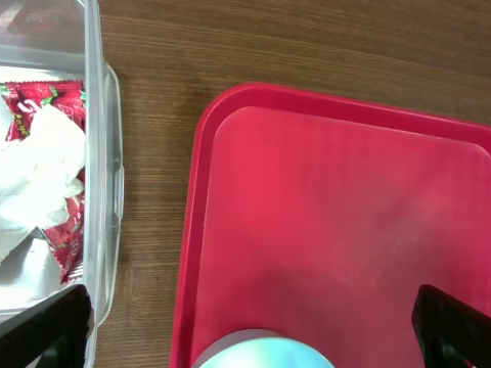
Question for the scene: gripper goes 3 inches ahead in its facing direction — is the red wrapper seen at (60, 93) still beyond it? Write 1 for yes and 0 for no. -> 1
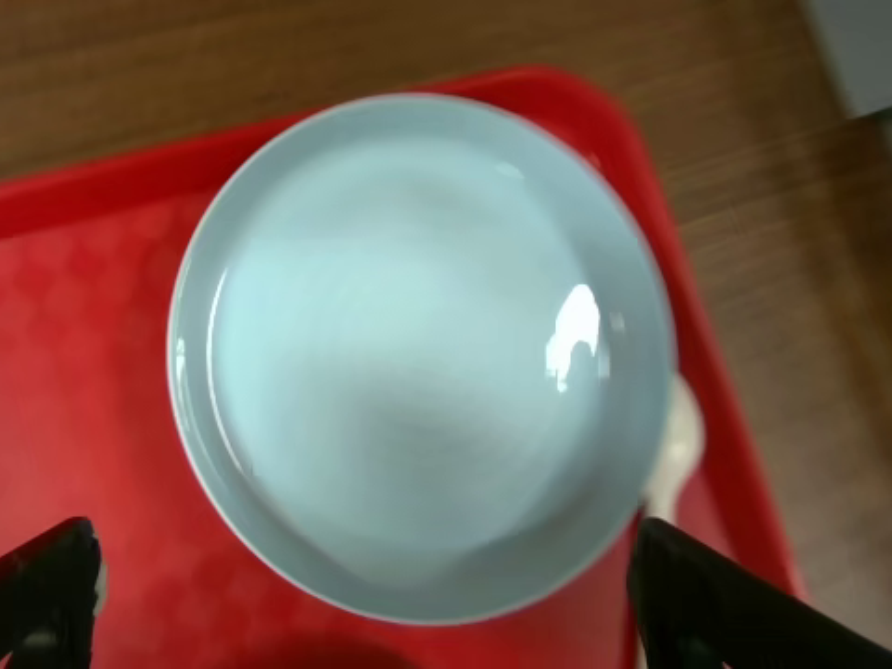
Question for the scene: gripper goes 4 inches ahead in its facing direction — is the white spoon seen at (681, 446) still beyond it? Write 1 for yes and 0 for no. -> 1
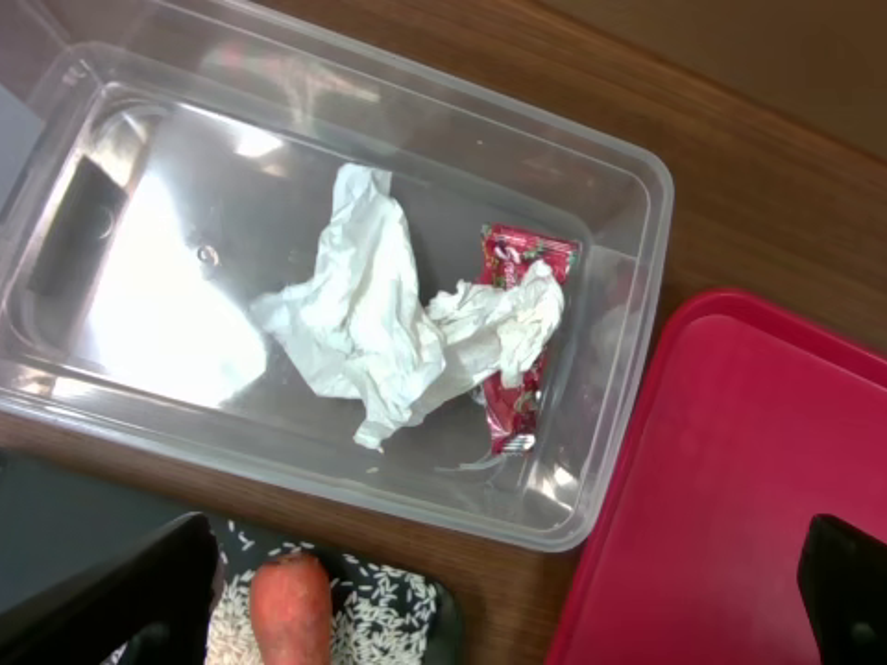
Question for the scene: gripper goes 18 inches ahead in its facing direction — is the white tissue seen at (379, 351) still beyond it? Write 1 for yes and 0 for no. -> 0
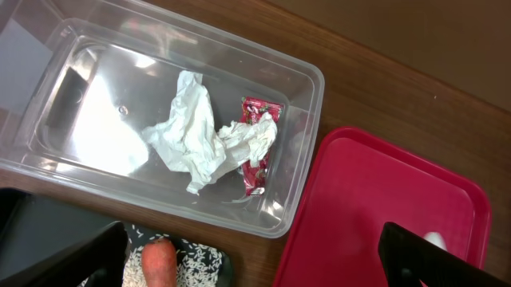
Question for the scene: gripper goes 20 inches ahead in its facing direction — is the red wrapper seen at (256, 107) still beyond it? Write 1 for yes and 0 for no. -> 0
